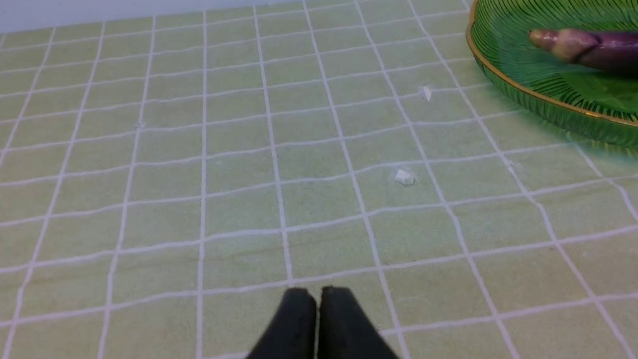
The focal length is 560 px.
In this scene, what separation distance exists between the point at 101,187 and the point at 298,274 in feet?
0.506

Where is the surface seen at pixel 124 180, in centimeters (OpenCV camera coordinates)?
(-12.8, 0.1, 37.0)

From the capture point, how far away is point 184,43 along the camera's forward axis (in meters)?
0.511

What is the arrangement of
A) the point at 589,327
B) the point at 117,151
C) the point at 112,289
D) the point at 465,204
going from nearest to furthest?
the point at 589,327 < the point at 112,289 < the point at 465,204 < the point at 117,151

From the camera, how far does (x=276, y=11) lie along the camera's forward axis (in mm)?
546

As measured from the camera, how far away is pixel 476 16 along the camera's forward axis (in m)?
0.450

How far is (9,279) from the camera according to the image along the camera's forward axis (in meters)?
0.310

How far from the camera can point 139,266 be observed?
0.312 metres

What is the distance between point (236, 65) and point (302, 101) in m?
0.081

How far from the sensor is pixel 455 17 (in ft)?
1.681

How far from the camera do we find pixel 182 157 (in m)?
0.385

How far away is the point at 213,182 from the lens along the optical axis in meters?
0.364

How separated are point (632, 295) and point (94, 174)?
0.324 meters

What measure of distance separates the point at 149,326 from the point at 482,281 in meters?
0.170

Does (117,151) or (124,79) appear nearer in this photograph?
(117,151)

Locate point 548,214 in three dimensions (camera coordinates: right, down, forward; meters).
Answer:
(0.129, 0.020, 0.323)

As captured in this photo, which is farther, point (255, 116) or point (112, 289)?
point (255, 116)

